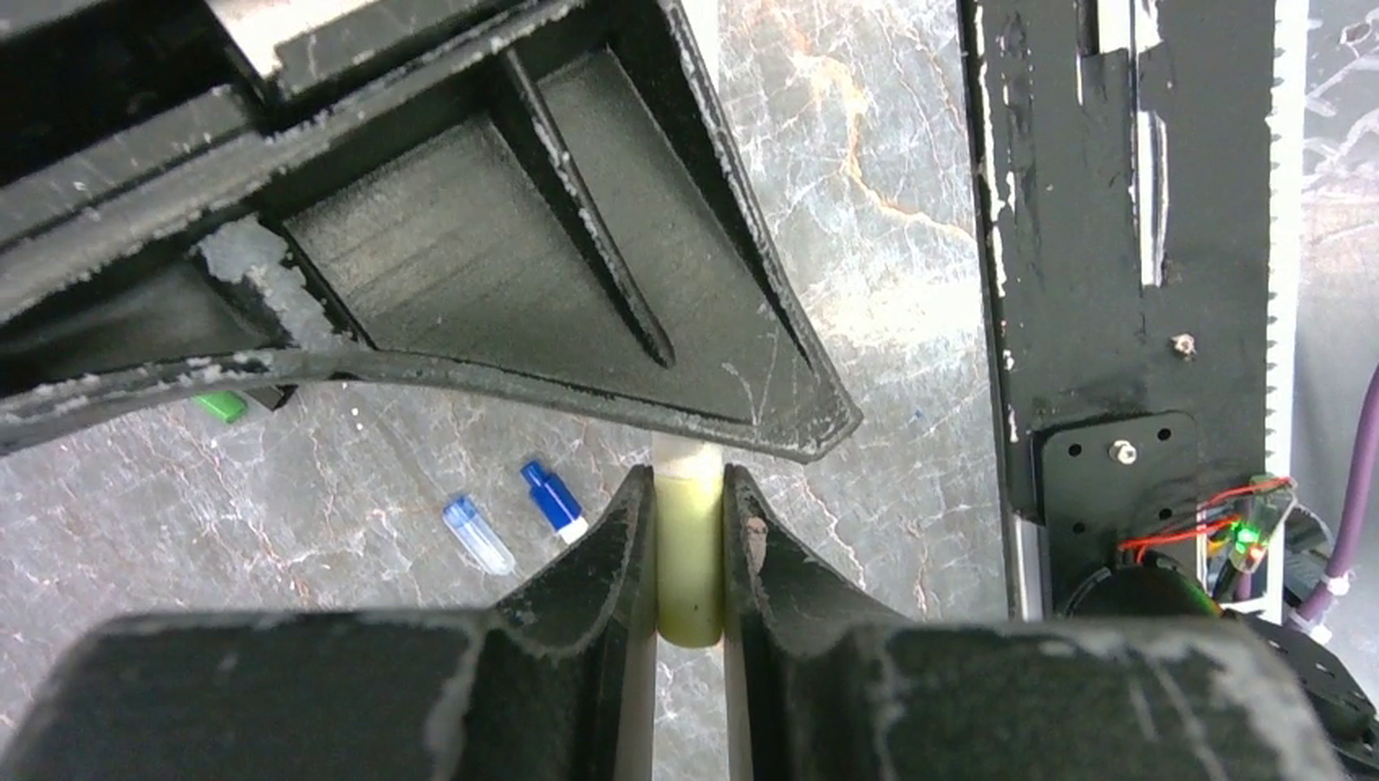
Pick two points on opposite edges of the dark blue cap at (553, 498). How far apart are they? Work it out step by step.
Physical size ≈ 3.2 cm
Edges: (528, 464), (569, 521)
Size in pixels = √((569 − 528)² + (521 − 464)²) = 70 px
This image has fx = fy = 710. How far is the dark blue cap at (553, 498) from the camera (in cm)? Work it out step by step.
Distance = focal length × physical size / size in pixels = 710 × 3.2 / 70 = 32.5 cm
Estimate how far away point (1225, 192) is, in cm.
29.1
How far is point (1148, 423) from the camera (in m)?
0.32
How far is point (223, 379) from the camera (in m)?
0.08
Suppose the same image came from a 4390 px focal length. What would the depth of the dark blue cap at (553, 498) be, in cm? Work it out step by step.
Distance = focal length × physical size / size in pixels = 4390 × 3.2 / 70 = 200.7 cm
